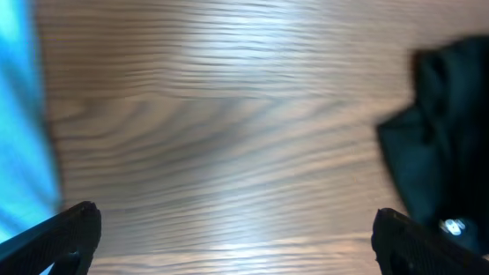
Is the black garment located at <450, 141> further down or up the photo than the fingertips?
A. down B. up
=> B
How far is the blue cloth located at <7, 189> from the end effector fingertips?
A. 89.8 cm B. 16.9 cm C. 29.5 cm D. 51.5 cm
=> B
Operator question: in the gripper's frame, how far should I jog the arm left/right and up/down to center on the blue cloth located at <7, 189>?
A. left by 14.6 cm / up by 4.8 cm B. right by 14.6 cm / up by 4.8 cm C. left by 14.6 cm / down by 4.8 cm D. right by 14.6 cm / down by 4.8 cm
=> C
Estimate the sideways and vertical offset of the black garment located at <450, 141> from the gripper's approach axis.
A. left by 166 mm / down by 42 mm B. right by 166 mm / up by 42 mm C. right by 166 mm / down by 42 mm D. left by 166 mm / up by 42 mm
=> C
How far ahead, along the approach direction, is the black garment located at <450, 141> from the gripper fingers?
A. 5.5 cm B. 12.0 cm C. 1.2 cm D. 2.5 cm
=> B
